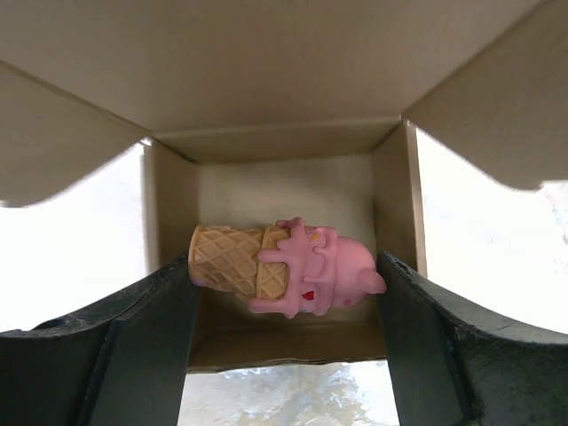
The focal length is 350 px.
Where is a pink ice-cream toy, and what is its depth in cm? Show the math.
Position in the image: (290, 268)
Edge pixels: (191, 277), (374, 260)
Size in pixels = √((374 − 191)² + (277 − 260)²) = 184 px
Physical size ≈ 6.7 cm
Depth = focal length × physical size ÷ size in pixels = 350 × 6.7 ÷ 184 = 12.7 cm
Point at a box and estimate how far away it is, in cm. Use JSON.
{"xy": [253, 120], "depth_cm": 13.4}
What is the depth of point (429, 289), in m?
0.100
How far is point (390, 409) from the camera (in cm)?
19.9
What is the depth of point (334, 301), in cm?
12.7
